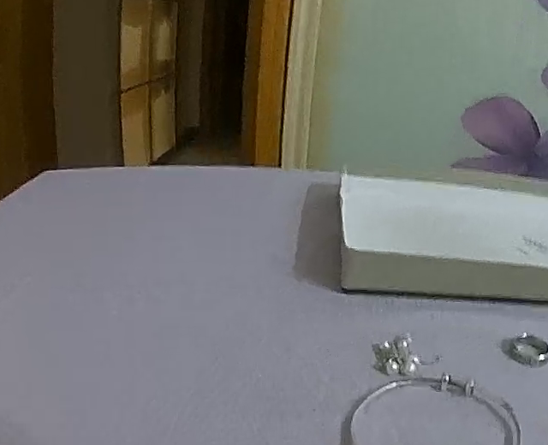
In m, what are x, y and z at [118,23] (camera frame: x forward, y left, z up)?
(2.657, 0.890, 1.105)

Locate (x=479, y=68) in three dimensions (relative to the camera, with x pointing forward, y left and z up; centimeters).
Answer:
(81.5, -32.3, 27.4)

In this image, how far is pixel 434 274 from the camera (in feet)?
1.01

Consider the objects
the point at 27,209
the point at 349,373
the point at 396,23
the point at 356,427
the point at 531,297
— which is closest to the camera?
the point at 356,427

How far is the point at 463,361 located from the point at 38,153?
1796 millimetres

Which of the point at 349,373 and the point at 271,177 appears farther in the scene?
the point at 271,177

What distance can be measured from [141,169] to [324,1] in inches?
17.28

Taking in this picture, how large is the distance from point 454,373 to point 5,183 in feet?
4.94

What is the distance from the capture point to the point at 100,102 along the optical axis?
2598mm

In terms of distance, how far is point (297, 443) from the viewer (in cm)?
20.6

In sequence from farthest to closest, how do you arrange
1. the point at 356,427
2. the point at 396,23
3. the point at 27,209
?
the point at 396,23 > the point at 27,209 > the point at 356,427

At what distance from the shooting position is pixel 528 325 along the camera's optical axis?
0.929 feet

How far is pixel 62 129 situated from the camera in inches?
88.27

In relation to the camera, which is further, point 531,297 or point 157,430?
point 531,297

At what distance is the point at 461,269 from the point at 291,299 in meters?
0.10

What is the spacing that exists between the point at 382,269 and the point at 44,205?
356 mm

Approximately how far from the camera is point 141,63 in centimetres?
307.0

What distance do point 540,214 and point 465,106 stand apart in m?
0.43

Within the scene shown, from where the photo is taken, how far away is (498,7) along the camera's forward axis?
30.29 inches

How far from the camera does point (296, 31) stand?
32.73 inches

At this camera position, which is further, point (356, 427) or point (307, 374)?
point (307, 374)

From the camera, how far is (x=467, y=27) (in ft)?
2.60

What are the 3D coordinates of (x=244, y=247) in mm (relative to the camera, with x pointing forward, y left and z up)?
(386, 22, -18)
